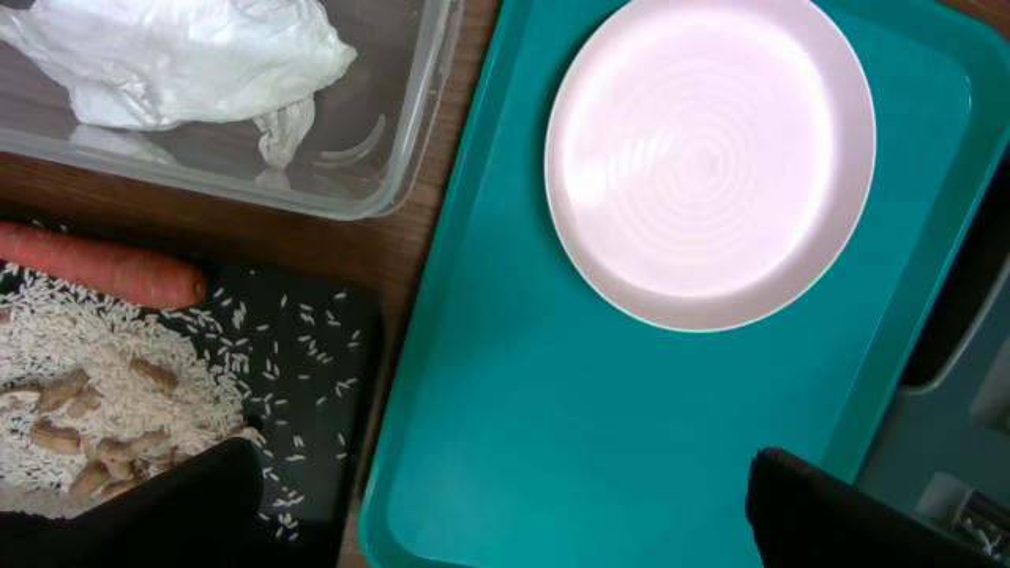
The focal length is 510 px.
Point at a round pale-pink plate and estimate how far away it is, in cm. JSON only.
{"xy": [714, 127], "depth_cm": 28.5}
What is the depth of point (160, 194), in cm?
26.4
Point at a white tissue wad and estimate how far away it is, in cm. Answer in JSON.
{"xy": [163, 63], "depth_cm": 21.8}
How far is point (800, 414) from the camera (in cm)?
33.3
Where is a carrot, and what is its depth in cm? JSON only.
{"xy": [149, 278], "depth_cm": 24.4}
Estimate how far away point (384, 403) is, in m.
0.302
